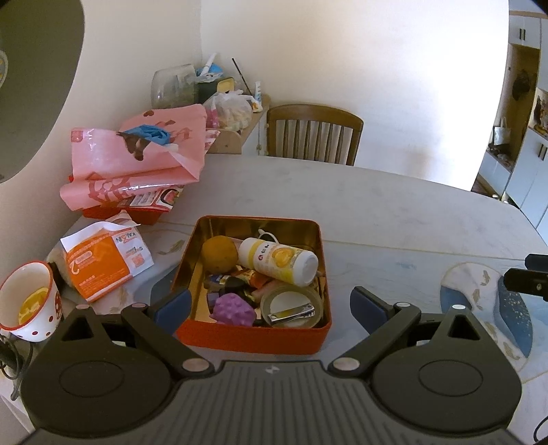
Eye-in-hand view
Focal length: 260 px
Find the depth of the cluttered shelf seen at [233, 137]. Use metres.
Its depth is about 0.675 m.
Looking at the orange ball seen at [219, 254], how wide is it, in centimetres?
It's about 5.1 cm across.
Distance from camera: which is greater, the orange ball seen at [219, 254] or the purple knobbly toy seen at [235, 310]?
The farther one is the orange ball.
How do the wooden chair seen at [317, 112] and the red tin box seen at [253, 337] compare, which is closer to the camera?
The red tin box sits closer.
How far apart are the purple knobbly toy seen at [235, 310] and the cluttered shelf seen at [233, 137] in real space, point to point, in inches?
Roughly 21.0 in.
